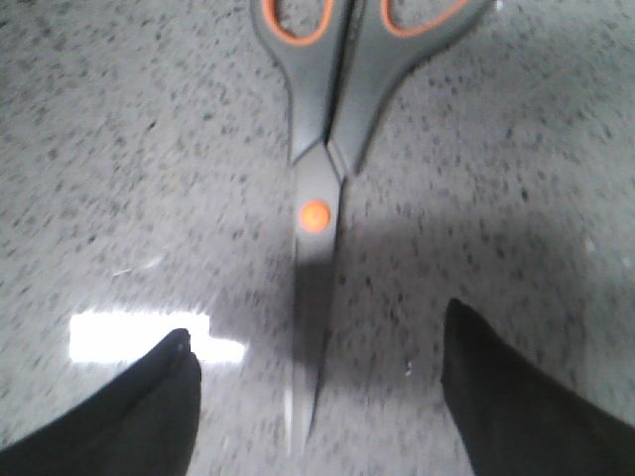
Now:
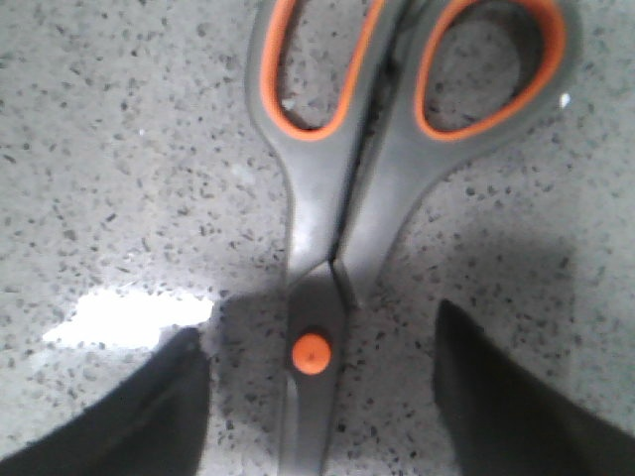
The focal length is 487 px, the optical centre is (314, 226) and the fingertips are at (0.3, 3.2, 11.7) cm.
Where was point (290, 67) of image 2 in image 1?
out of view
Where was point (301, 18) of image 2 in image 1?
out of view
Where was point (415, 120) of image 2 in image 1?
[382, 21]
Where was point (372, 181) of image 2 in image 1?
[353, 75]
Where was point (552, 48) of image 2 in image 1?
out of view
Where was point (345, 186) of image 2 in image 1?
[332, 83]
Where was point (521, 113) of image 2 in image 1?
[463, 12]
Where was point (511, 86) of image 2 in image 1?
out of view
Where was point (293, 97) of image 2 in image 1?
[288, 19]
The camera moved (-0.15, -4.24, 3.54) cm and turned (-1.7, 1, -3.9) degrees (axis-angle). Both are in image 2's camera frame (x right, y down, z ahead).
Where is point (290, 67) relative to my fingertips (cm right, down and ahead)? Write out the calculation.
Match in image 1: out of view, so can't triangulate
Estimated depth ≈ 13.2 cm
Right of the camera = (x − centre x) × depth ÷ focal length = (290 − 314) × 13.2 ÷ 487 = -0.7 cm
Down from the camera = (y − centre y) × depth ÷ focal length = (67 − 226) × 13.2 ÷ 487 = -4.3 cm
Offset = (right, down, depth) − fingertips = (-0.7, -4.3, 13.2) − (0.3, 3.2, 11.7) = (-1.0, -7.5, 1.5) cm
Between the fingers? no
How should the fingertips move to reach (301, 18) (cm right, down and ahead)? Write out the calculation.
Match in image 1: out of view, so can't triangulate
Estimated depth ≈ 13.2 cm
Right of the camera = (x − centre x) × depth ÷ focal length = (301 − 314) × 13.2 ÷ 487 = -0.4 cm
Down from the camera = (y − centre y) × depth ÷ focal length = (18 − 226) × 13.2 ÷ 487 = -5.6 cm
Offset = (right, down, depth) − fingertips = (-0.4, -5.6, 13.2) − (0.3, 3.2, 11.7) = (-0.7, -8.8, 1.5) cm
Between the fingers? no
